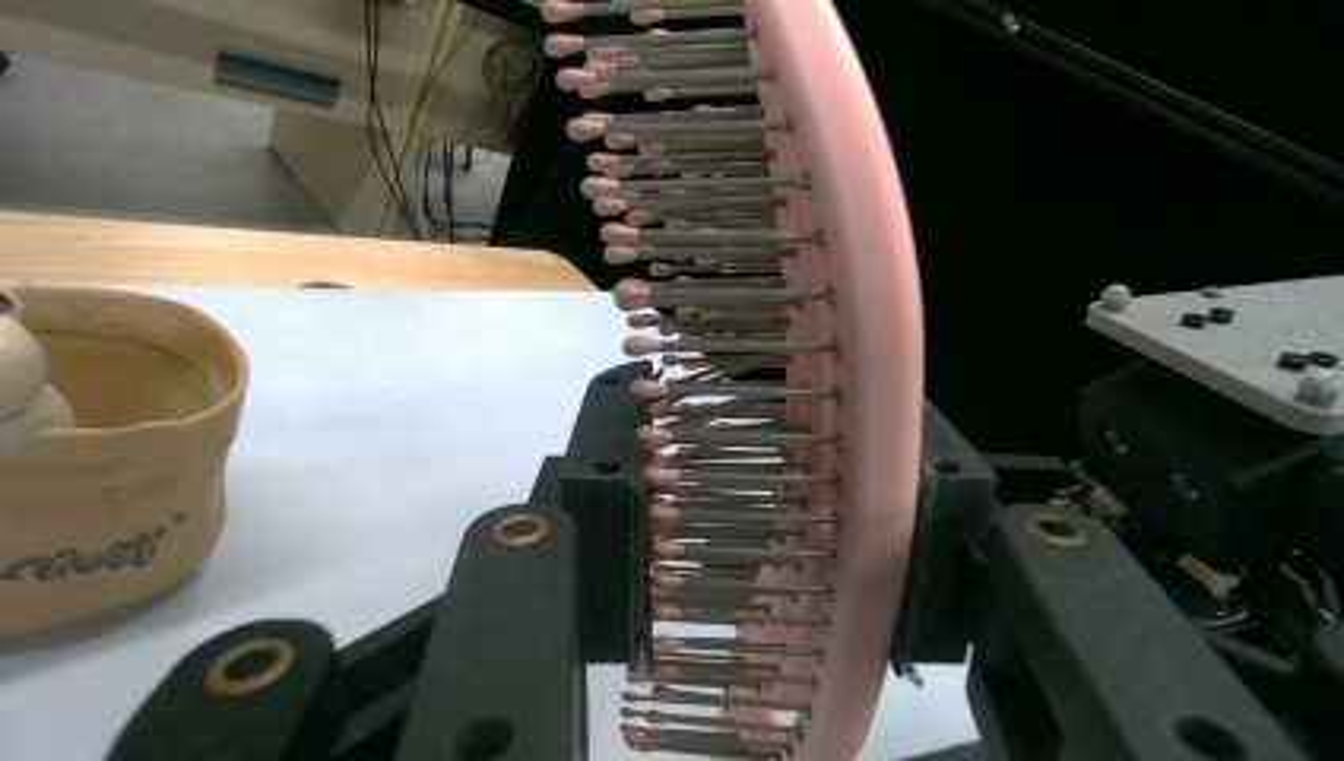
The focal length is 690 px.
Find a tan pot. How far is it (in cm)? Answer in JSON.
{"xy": [115, 483], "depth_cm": 17.8}
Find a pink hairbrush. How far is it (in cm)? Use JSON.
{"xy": [819, 483], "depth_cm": 8.0}
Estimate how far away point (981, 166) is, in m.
1.043
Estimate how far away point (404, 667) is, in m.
0.069
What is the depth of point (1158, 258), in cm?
89.1
